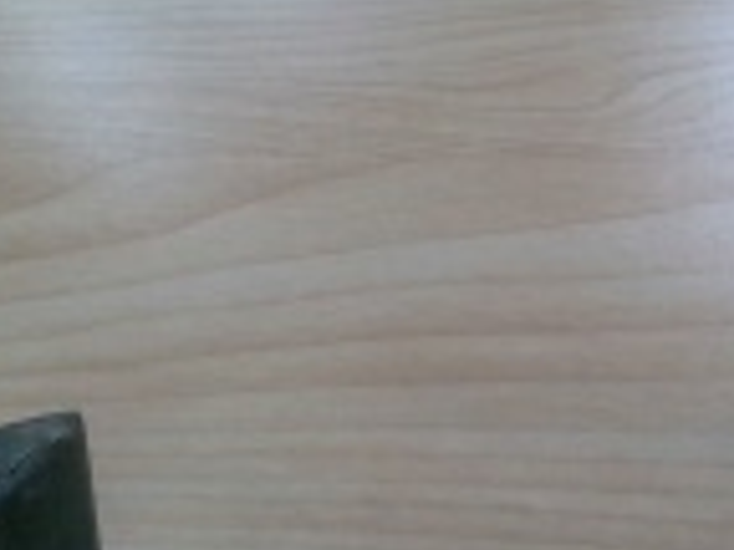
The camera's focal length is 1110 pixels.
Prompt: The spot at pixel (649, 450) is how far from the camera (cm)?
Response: 15.2 cm

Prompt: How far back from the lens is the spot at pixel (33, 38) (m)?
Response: 0.269 m

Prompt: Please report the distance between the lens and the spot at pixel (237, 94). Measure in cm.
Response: 23.6 cm

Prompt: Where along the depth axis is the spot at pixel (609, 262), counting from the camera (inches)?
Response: 7.1 in

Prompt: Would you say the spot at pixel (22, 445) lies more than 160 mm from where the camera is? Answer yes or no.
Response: No

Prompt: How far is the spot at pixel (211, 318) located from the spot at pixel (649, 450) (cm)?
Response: 7.7 cm

